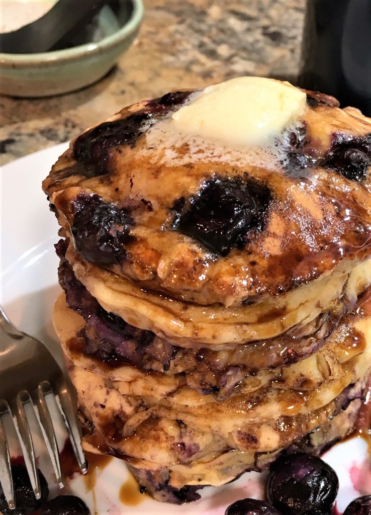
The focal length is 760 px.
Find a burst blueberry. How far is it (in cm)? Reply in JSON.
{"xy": [223, 212], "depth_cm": 16.8}
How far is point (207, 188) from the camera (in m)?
0.17
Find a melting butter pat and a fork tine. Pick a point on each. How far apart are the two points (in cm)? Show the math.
Melting butter pat: pixel (242, 110), depth: about 18.2 cm
Fork tine: pixel (25, 439), depth: about 20.7 cm
Difference across the image: about 10.2 cm
Depth difference = 20.7 - 18.2 = 2.5 cm
Straight-line distance = sqrt(difference across the image^2 + depth difference^2) = sqrt(10.2^2 + 2.5^2) = 10.5 cm
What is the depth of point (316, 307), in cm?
17.9
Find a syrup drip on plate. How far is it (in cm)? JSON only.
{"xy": [131, 492], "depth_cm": 20.5}
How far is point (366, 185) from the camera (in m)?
0.18
